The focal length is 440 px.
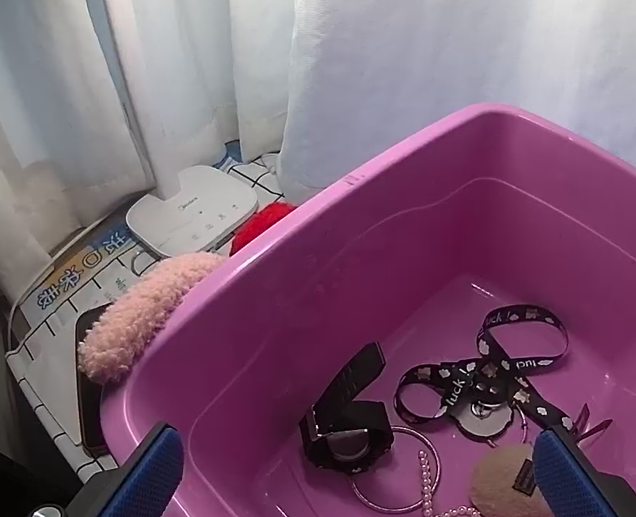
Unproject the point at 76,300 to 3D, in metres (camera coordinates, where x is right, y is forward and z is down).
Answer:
(-0.278, 0.448, 0.041)

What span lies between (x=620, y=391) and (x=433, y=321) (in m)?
0.19

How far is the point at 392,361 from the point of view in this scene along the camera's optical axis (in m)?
0.37

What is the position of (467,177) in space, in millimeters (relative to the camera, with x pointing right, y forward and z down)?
(120, 340, -68)

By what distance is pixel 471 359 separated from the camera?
34.1 centimetres

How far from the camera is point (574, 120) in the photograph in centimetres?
29.7

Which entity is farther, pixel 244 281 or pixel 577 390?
pixel 577 390

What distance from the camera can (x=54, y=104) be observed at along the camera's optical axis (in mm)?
396

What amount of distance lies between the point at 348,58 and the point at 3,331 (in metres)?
0.49

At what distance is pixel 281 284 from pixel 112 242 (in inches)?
14.34

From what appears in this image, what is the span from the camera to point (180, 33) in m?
0.45

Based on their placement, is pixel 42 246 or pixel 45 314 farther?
pixel 42 246

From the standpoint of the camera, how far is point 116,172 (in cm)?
48.5

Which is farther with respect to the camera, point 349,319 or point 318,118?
point 318,118

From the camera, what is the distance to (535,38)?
29.3cm

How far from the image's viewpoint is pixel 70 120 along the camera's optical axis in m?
0.41

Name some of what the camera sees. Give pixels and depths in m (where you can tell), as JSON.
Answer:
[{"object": "thin metal bangle", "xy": [395, 473]}, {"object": "black printed lanyard", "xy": [491, 374], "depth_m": 0.345}, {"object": "black watch", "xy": [349, 431], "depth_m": 0.301}, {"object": "round beige puff", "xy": [509, 498], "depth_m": 0.247}]

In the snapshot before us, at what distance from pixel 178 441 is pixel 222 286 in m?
0.10
